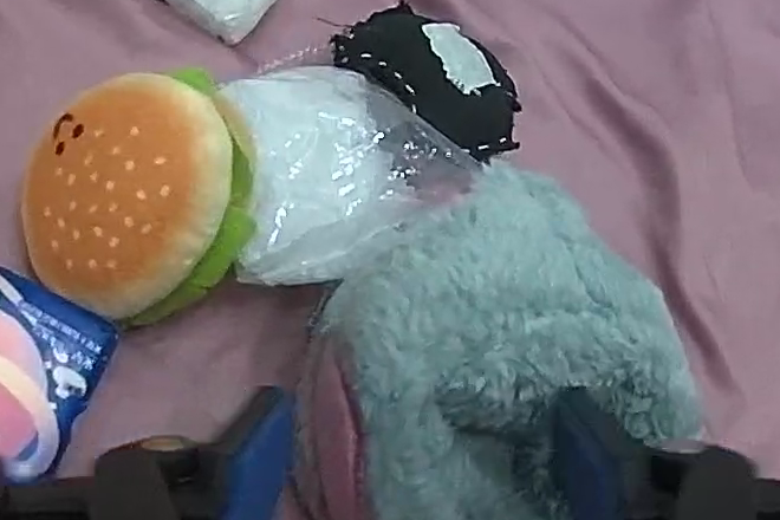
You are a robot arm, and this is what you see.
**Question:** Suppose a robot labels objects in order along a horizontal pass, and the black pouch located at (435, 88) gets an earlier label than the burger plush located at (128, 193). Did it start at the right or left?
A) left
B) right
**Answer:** B) right

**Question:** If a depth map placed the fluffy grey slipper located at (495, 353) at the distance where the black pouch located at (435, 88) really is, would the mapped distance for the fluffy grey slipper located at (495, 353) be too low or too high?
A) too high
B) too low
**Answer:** A) too high

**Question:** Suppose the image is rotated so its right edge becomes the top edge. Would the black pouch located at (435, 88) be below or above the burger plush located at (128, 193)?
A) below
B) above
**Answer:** B) above

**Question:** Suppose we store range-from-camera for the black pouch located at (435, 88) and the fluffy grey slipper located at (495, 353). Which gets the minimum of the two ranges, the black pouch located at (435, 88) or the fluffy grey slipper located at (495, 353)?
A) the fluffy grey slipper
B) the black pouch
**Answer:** A) the fluffy grey slipper

